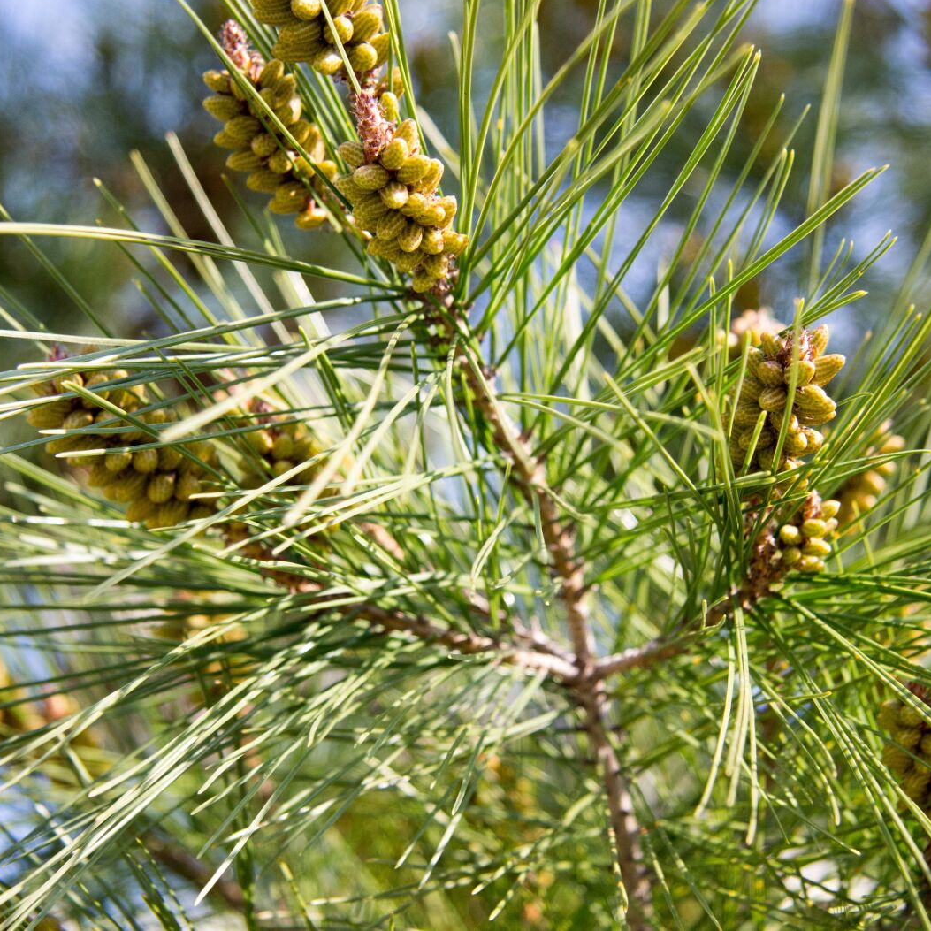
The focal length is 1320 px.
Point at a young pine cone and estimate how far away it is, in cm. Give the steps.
Location: (265, 135)
Opposite edges: (224, 25), (316, 228)
Size in pixels = √((316 − 224)² + (228 − 25)²) = 223 px
Real size ≈ 3.3 cm
Depth = focal length × real size ÷ size in pixels = 1320 × 3.3 ÷ 223 = 19.5 cm
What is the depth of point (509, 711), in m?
0.234
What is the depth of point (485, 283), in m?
0.194
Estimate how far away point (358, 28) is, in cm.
18.2
